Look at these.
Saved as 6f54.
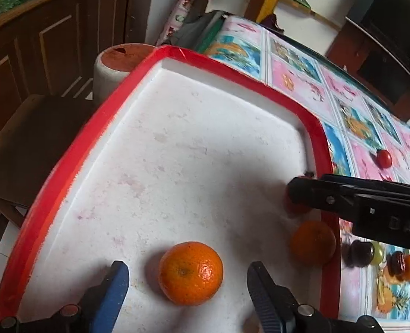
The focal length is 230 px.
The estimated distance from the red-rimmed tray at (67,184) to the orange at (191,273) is 0.091 metres.
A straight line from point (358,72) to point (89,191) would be 1.901 metres long.
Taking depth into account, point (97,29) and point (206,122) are 1.234 metres apart.
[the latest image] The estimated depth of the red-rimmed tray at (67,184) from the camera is 0.123 metres.
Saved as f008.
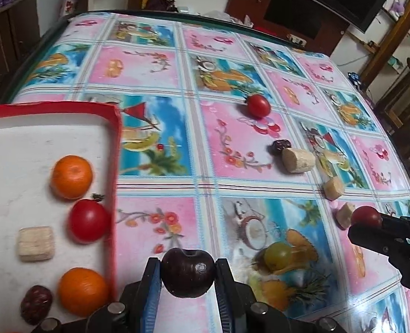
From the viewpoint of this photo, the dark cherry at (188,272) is 0.102 metres away.
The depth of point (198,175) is 0.225 metres.
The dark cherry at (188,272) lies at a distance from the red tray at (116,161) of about 0.115 metres.
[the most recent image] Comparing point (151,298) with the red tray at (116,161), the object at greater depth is the red tray at (116,161).
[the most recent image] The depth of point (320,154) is 0.308 metres.
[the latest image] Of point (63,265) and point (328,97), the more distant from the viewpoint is point (328,97).
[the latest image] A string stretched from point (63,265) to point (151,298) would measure 0.104 metres.
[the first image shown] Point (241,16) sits 1.279 metres from the camera.
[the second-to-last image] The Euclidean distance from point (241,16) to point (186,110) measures 1.454 metres.
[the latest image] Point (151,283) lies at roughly 0.088 metres from the camera.
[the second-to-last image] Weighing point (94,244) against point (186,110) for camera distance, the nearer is point (94,244).
